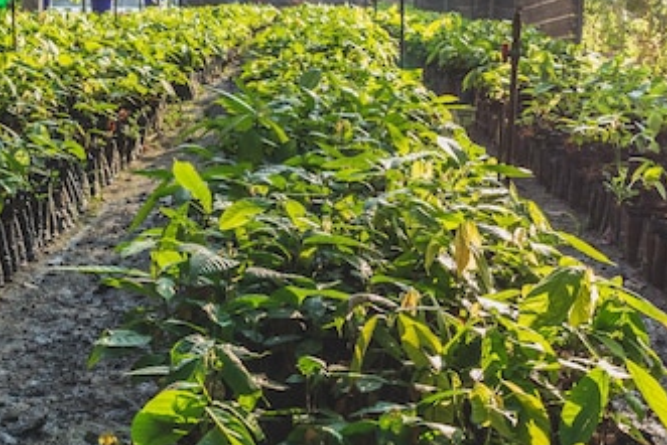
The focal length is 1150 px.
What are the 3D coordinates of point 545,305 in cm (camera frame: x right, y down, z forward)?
(40, 16, 220)

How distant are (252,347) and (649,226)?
10.6 ft

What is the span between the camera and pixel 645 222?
5.36 m

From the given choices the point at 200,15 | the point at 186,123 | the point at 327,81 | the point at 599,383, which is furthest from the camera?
the point at 200,15

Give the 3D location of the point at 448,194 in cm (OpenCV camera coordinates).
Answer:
(30, -7, 302)

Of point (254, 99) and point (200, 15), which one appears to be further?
point (200, 15)

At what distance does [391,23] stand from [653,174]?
11.4 m

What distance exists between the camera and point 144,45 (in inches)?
348

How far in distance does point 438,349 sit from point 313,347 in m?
0.35

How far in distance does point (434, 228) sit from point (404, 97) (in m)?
2.46

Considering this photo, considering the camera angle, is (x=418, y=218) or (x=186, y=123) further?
(x=186, y=123)

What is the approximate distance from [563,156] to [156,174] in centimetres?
453

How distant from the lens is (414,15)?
1703cm

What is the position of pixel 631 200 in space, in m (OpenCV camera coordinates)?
(1.49, -0.11, 5.82)

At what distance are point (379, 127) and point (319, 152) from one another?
49 cm

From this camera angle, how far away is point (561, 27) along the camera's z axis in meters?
13.4

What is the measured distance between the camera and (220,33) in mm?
12259

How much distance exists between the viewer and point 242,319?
2.27 metres

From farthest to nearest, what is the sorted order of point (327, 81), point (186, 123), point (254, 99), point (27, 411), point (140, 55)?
point (186, 123)
point (140, 55)
point (327, 81)
point (254, 99)
point (27, 411)

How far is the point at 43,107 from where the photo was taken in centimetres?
610

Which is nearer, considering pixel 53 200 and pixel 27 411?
pixel 27 411

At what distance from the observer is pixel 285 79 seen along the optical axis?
5.62 m

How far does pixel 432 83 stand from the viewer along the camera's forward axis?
1347cm
